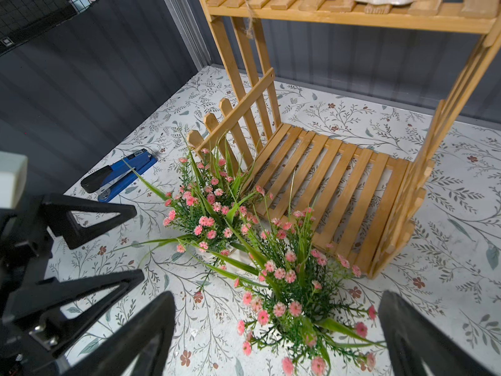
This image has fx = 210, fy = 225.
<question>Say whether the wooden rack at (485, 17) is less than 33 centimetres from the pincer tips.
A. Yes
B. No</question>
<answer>A</answer>
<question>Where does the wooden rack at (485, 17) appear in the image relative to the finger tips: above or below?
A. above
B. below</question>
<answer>A</answer>
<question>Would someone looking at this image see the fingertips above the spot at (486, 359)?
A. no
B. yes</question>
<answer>B</answer>
